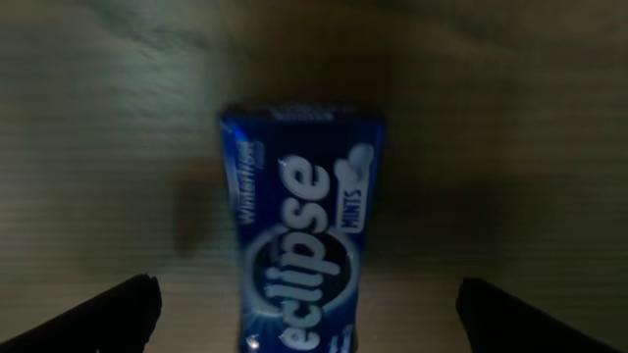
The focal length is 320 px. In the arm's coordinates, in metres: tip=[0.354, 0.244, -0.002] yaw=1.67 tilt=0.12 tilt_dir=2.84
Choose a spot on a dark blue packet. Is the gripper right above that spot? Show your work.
Dark blue packet: pixel (301, 148)
Going straight down, the gripper lands at: (313, 278)
Error right in the image ≈ -0.004 m
Error up in the image ≈ 0.044 m
Image right, in the arm's axes = (cos(yaw), sin(yaw)) = (cos(1.67), sin(1.67)) = (-0.099, 0.995)
Image up, in the arm's axes = (-sin(yaw), cos(yaw)) = (-0.995, -0.099)
Move = error right × image right + error up × image up = -0.004 × (-0.099, 0.995) + 0.044 × (-0.995, -0.099) = (-0.043, -0.008) m
New position = tip + move = (0.354, 0.244) + (-0.043, -0.008) = (0.311, 0.236) m
Distance to move = √((-0.043)² + (-0.008)²) = 0.044 m
Lined up (within 0.02 m)? 0.044 ≥ 0.02, so no
